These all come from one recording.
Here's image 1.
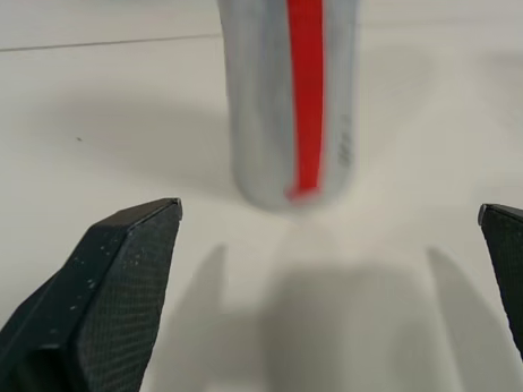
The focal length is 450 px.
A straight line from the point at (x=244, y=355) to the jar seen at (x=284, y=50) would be nine centimetres long.
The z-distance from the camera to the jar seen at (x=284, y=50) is fourteen centimetres.
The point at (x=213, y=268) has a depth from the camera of sixteen centimetres.
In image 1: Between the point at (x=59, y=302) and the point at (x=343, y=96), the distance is twelve centimetres.
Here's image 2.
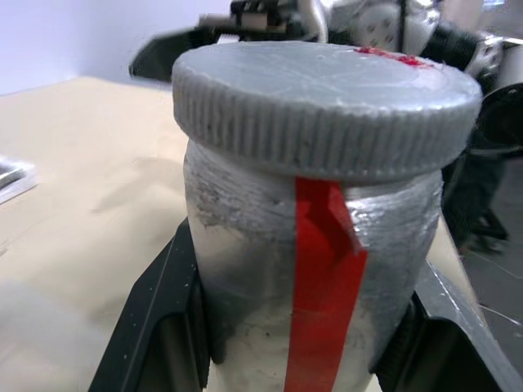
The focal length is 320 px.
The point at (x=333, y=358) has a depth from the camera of six centimetres.
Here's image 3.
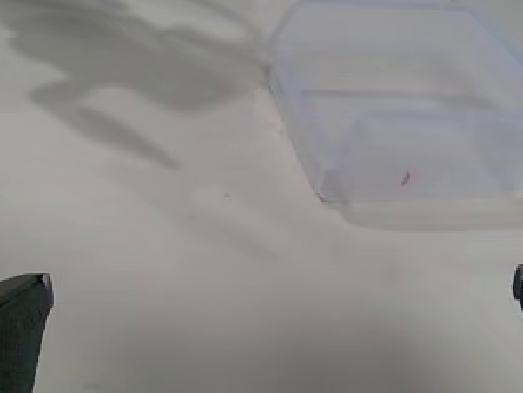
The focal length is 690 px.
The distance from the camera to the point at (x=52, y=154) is twenty-nine centimetres.
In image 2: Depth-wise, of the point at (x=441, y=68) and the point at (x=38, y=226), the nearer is the point at (x=441, y=68).
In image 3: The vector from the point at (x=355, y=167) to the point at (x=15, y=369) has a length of twenty-two centimetres.
